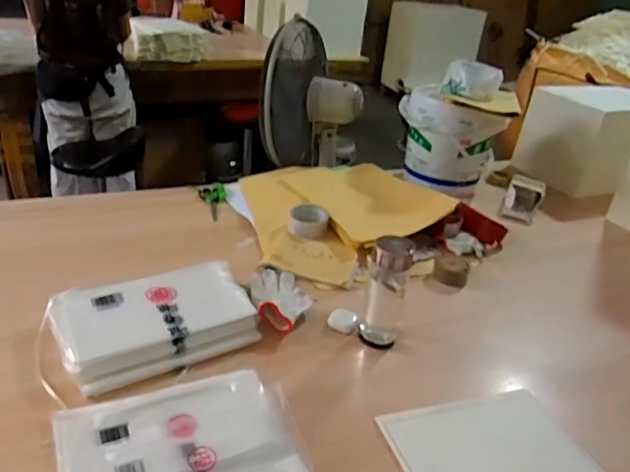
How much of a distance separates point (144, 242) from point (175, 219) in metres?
0.097

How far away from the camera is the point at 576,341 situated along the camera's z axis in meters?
0.988

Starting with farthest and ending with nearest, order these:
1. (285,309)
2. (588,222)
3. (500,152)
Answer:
(500,152) → (588,222) → (285,309)

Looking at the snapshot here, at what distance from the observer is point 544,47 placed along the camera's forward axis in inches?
87.81

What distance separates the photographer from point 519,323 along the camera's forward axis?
1.037 m

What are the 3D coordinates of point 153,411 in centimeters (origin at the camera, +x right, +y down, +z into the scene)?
(-22.4, 24.3, 74.3)

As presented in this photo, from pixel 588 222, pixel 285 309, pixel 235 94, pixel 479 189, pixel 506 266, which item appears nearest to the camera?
pixel 285 309

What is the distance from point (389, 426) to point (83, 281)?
2.219 feet

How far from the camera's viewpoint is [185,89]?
2614 mm

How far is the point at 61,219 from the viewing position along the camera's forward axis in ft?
4.055

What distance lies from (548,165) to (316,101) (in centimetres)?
67.6

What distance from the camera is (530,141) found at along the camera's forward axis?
1604 millimetres

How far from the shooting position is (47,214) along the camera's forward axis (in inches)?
48.93

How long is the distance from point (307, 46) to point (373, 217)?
53.9 centimetres

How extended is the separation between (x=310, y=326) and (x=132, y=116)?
65.32 inches

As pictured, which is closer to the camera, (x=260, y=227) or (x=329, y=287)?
(x=329, y=287)

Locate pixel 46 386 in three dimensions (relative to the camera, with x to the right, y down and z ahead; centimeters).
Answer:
(-38.6, 21.6, 76.3)

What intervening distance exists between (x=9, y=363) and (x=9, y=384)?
38mm

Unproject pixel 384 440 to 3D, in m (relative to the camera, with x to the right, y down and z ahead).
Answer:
(0.094, 0.278, 0.748)

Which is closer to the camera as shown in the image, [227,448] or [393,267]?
[227,448]

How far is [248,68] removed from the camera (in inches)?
95.80

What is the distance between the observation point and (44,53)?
2.019m

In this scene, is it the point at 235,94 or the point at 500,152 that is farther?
the point at 235,94
